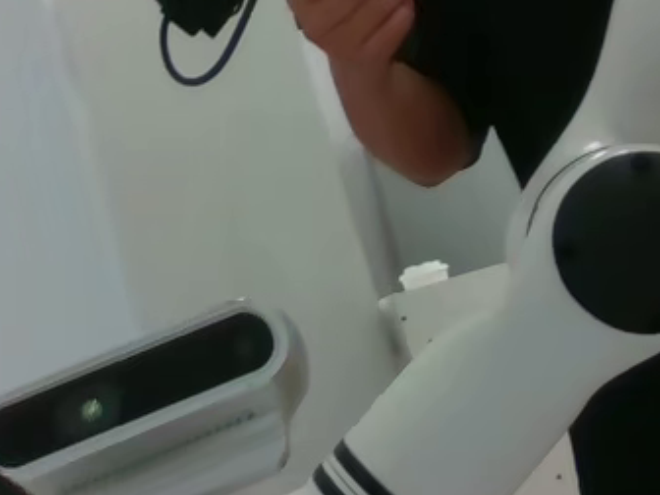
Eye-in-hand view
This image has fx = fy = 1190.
- Out of the spot at (x=44, y=59) and the spot at (x=262, y=140), which is closer in? Use a full sentence.
- Weighing the spot at (x=44, y=59) against the spot at (x=262, y=140) for camera distance, the nearer is the spot at (x=44, y=59).
- What distance is the spot at (x=486, y=366) from the camera at? Use a full sentence.
- The picture puts the spot at (x=486, y=366) at a depth of 42.5 cm.
- If I'm looking through this camera, how far away is the spot at (x=523, y=454)? Use a full sentence.
- Seen from the camera, the spot at (x=523, y=454) lies at a depth of 43.0 cm.
- Compute the norm of the vector from the spot at (x=262, y=140) to the spot at (x=44, y=59). Use a full sentence.
- Between the spot at (x=262, y=140) and the spot at (x=44, y=59), the distance is 116.5 cm.
